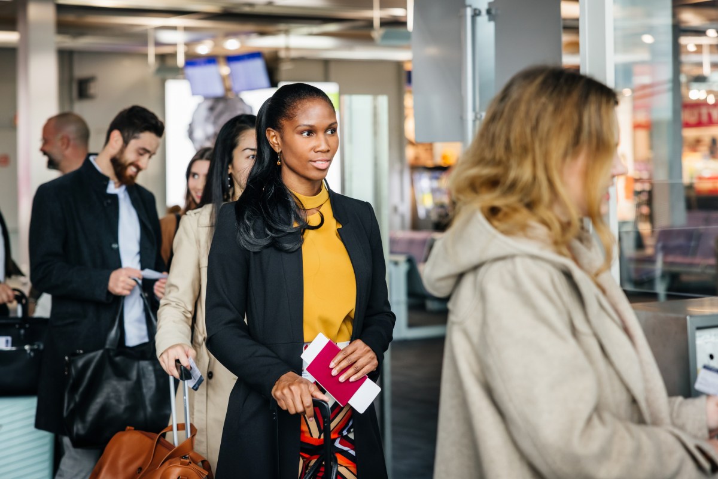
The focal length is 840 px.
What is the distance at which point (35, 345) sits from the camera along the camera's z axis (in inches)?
145

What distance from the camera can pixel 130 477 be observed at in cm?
256

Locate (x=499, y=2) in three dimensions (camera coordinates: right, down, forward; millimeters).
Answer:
(533, -901, 3180)

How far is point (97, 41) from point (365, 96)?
8662 mm

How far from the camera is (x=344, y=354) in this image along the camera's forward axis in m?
2.04

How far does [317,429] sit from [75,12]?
30.8ft

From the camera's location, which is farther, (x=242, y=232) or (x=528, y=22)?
(x=528, y=22)

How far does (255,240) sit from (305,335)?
274 millimetres

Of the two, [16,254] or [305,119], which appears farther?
[16,254]

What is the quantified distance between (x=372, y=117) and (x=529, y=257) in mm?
2898

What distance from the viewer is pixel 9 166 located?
40.8 feet

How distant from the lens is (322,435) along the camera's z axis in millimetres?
2113

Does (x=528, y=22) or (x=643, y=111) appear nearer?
(x=528, y=22)

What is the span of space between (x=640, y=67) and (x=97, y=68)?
897 cm

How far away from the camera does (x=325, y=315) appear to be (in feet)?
7.07

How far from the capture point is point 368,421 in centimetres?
217

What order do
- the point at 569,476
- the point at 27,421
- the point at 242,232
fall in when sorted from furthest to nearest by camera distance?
the point at 27,421 → the point at 242,232 → the point at 569,476

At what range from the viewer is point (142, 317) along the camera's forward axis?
3.37 metres

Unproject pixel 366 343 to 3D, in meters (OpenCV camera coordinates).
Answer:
(0.02, 0.27, 2.18)

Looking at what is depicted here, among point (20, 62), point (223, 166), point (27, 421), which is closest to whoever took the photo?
point (223, 166)

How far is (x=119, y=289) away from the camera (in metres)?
3.16

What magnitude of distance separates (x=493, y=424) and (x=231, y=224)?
39.1 inches

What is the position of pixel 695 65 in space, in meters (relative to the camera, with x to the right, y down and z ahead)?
(3.06, -1.58, 7.61)
